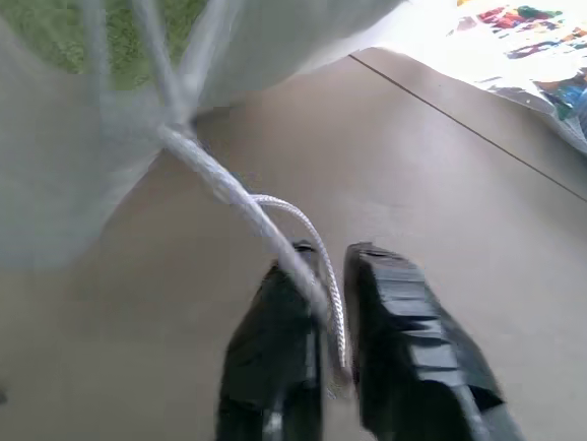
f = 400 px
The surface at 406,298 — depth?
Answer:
6.9cm
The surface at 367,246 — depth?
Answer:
8.8cm
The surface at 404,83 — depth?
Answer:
23.7cm
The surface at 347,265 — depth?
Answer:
8.6cm
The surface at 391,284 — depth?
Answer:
7.2cm
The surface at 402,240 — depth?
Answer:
16.6cm
